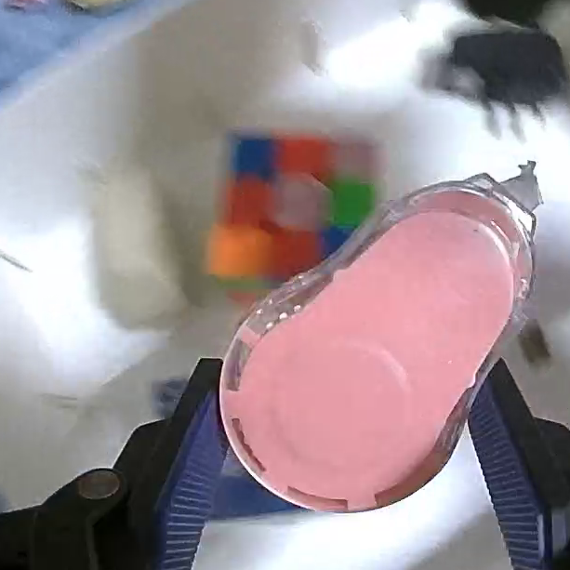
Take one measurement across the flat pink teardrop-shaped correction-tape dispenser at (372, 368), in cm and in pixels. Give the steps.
Real span ~ 7.0 cm
Endpoints: (245, 468), (532, 246)
Span in the image = sqrt((532 - 245)**2 + (468 - 246)**2) = 363 px
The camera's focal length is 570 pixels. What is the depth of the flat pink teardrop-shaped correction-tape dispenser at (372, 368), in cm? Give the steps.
Depth = focal length * real span / span in the image = 570 * 7.0 / 363 = 11.0 cm
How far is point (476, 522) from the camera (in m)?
0.20
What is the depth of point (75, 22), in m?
0.29
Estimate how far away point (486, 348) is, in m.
0.10
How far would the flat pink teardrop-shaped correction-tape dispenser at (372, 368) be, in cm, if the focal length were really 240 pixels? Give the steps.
Depth = focal length * real span / span in the image = 240 * 7.0 / 363 = 4.6 cm
